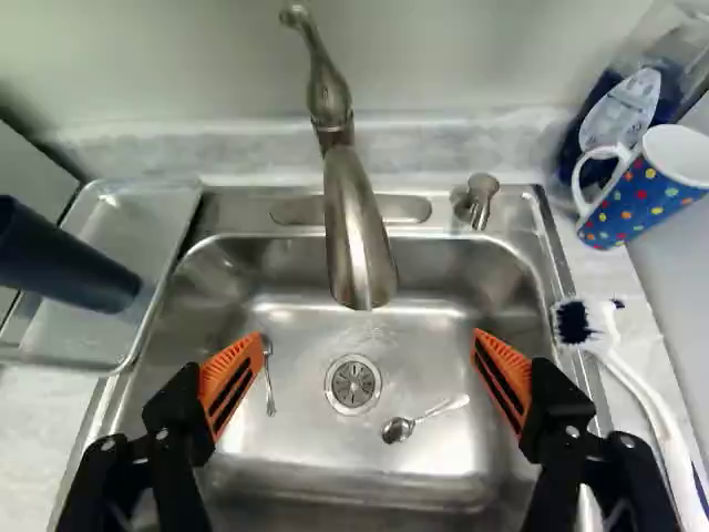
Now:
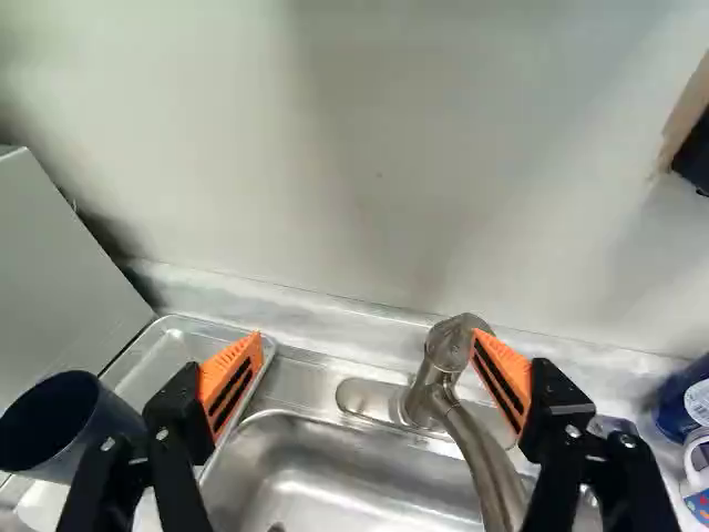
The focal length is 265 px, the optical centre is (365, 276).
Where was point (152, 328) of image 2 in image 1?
[83, 197]
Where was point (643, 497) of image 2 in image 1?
on the gripper
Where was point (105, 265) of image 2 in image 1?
[0, 127]
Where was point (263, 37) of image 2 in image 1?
out of view
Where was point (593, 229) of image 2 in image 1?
out of view
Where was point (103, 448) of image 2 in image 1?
on the gripper
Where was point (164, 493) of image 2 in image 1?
on the gripper
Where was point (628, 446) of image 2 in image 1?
on the gripper
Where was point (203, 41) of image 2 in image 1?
out of view
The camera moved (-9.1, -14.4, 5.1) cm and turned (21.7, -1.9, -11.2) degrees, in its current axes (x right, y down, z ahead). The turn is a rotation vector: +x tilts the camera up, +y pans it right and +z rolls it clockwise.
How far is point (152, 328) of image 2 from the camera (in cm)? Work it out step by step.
In image 1: (83, 197)
Lens distortion: too large to triangulate
Estimated depth ≈ 45.8 cm
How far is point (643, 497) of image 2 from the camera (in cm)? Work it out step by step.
In image 1: it moves with the camera, so can't triangulate
Estimated depth ≈ 8.0 cm
